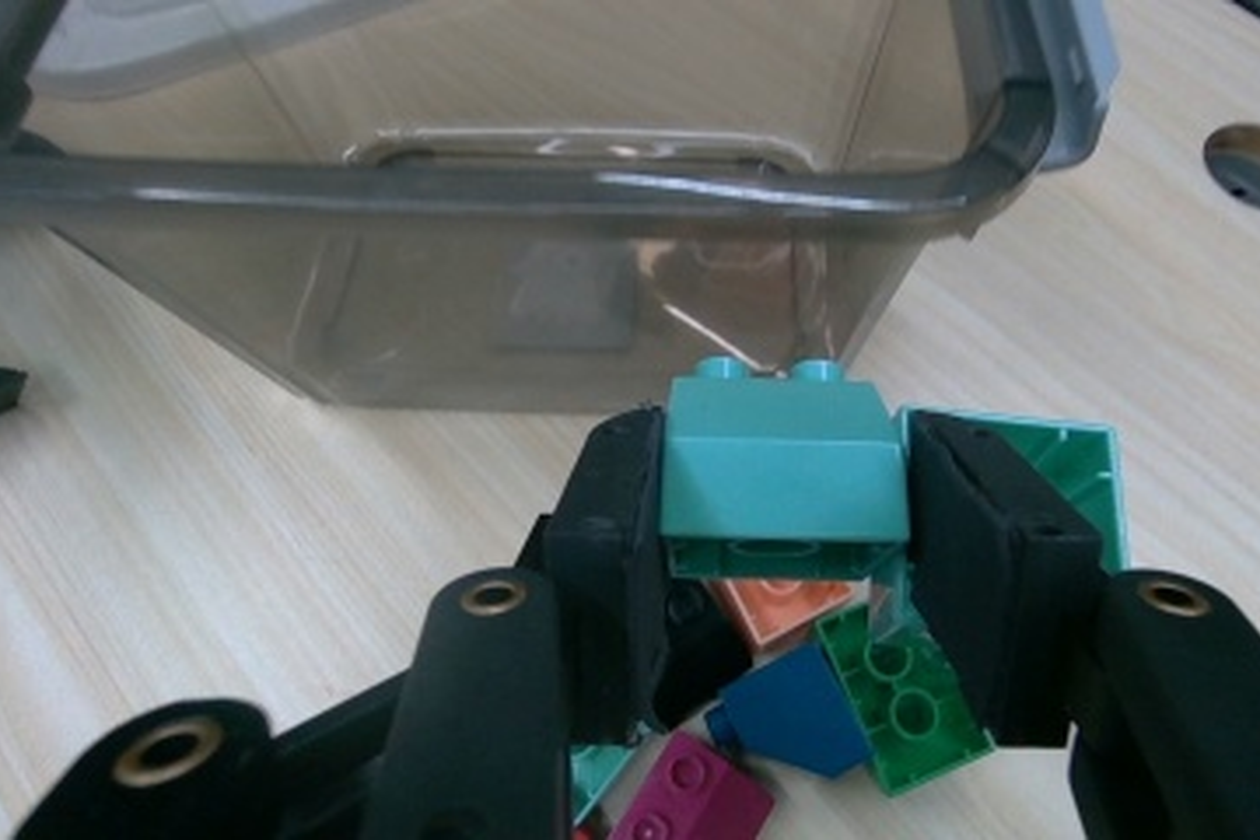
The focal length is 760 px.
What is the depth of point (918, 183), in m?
0.142
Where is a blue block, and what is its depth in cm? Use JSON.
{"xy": [782, 719], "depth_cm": 19.6}
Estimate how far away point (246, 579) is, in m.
0.235
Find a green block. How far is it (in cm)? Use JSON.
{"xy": [782, 456], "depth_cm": 9.1}
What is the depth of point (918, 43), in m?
0.212
